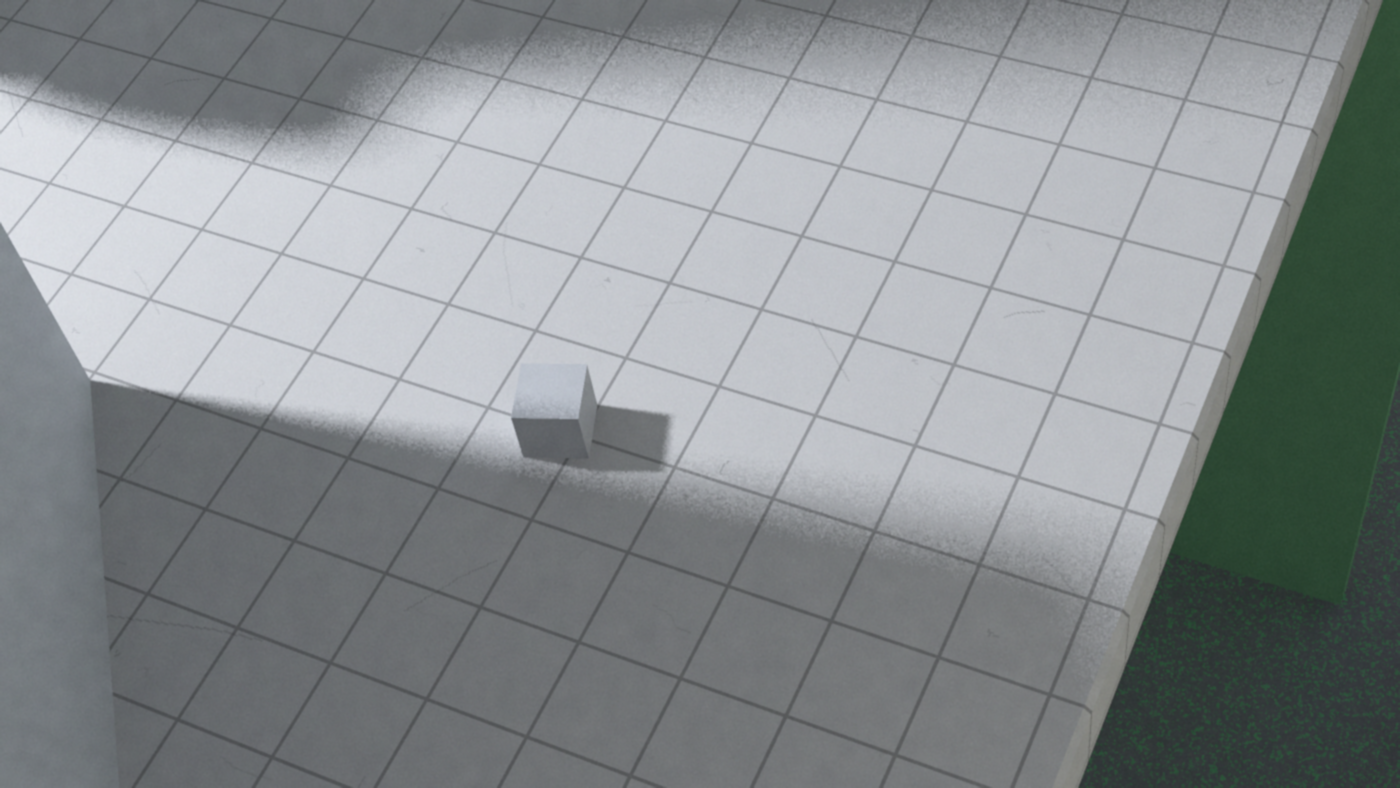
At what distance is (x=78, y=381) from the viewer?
614mm

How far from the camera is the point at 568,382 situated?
58.4 centimetres

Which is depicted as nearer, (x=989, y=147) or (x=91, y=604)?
(x=91, y=604)

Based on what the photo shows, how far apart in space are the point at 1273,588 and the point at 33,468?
4.078ft

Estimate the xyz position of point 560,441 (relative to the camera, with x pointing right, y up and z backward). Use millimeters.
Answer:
(-38, -13, -586)

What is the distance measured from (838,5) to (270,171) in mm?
189

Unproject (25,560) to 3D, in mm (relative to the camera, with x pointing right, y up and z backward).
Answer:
(-163, -40, -514)

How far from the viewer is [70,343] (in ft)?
2.094

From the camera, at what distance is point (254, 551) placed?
58.5 centimetres

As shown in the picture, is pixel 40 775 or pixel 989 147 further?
pixel 989 147

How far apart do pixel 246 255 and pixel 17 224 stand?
0.079 meters

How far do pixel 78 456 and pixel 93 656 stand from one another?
0.065m

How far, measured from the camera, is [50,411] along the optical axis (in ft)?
1.883

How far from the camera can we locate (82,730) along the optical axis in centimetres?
52.6

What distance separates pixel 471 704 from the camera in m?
0.549

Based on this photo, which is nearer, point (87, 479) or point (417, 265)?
point (87, 479)

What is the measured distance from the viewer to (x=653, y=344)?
2.010ft
